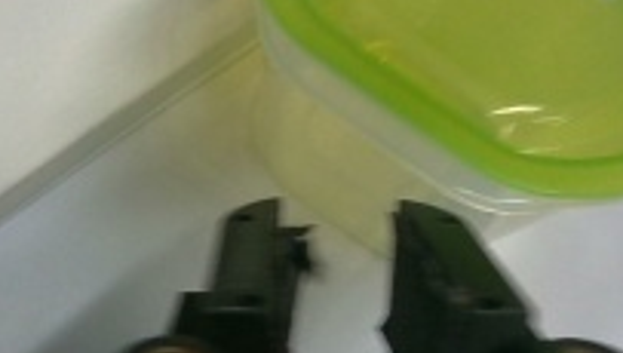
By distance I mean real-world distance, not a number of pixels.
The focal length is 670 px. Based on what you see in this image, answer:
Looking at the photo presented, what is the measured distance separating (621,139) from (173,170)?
10.1cm

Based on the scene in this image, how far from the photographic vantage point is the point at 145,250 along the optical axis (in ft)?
0.499

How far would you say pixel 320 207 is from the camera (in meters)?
0.171

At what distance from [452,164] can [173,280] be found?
0.072 m

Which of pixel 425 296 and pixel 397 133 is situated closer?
pixel 425 296

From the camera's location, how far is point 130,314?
14.3 centimetres

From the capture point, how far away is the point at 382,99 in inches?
4.52

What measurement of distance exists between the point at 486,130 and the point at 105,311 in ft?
0.285

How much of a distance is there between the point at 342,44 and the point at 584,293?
10.8cm

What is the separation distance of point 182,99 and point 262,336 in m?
0.111

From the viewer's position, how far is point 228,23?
0.180 m

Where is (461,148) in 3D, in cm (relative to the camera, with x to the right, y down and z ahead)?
(2.5, -0.4, 11.5)

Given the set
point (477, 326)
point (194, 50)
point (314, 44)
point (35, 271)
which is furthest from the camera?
point (194, 50)

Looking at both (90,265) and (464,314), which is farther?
(90,265)

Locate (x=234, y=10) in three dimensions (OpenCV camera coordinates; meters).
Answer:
(-0.021, -0.044, 0.184)

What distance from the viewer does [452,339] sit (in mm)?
78

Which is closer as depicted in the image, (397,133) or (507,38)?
(397,133)

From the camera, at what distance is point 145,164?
165mm

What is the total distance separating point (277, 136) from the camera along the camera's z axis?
173 mm

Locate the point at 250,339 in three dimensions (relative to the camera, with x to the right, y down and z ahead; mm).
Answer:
(-7, 20, 79)

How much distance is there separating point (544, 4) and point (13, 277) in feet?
0.444

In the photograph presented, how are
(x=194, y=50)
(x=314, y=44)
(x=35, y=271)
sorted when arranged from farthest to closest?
(x=194, y=50)
(x=35, y=271)
(x=314, y=44)

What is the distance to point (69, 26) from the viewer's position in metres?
0.164
